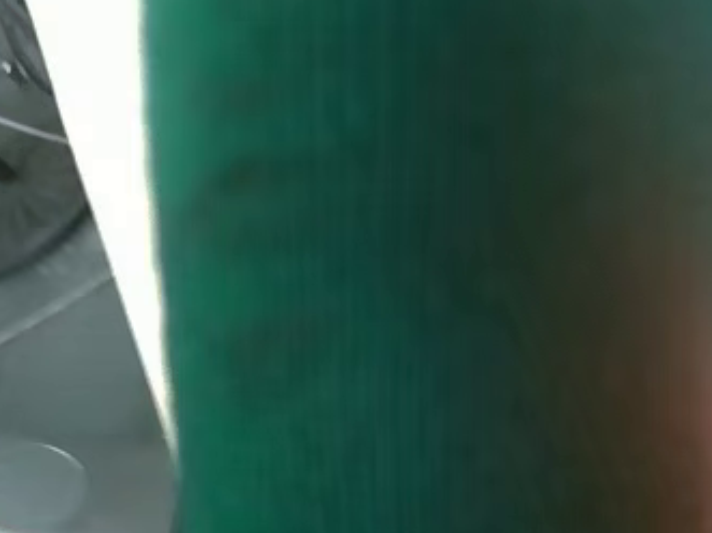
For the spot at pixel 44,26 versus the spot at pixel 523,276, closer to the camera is the spot at pixel 523,276.
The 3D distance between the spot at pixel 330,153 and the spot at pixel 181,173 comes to 1.3 cm.
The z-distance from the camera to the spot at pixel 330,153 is 6.2 cm.
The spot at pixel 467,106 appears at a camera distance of 6.2 cm.
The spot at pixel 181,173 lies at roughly 6.6 cm from the camera.
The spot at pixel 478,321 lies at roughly 6.4 cm from the camera.
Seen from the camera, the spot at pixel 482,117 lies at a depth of 6.2 cm.
